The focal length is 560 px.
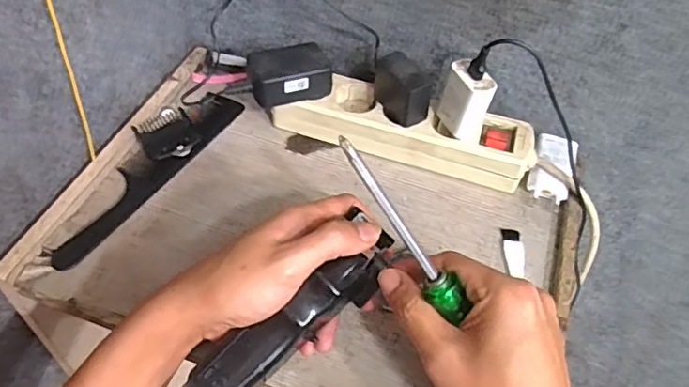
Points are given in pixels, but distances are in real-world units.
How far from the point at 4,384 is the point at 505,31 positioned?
19.88 inches

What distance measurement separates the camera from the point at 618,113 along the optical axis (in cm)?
48.1

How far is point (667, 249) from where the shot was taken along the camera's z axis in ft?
1.876

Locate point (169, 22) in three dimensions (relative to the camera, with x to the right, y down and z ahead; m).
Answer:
(-0.165, -0.162, 0.526)

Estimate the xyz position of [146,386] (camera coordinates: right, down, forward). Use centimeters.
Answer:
(-12.0, 11.7, 33.9)

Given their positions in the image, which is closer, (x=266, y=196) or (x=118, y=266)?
(x=118, y=266)

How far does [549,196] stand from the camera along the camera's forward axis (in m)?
0.479

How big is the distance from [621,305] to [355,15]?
45.7 centimetres

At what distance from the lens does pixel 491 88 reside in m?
0.436

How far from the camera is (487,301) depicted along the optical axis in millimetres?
303

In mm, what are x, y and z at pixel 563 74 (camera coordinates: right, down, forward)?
(185, -100, 469)

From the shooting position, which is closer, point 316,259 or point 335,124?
point 316,259

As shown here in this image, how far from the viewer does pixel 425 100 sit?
0.469 m

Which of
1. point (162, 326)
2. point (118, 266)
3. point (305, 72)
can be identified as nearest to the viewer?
point (162, 326)

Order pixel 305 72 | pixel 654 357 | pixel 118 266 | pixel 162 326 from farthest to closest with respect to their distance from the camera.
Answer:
pixel 654 357 > pixel 305 72 > pixel 118 266 > pixel 162 326

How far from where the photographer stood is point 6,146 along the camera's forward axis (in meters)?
0.384

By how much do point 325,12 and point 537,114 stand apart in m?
0.212

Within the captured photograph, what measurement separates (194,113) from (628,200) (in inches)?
16.73

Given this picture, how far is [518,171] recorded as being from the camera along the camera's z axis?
464 mm

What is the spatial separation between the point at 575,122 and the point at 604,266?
20.6cm

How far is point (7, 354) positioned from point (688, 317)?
0.684m

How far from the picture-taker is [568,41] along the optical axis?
1.468ft

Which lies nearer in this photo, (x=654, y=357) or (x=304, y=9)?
(x=304, y=9)
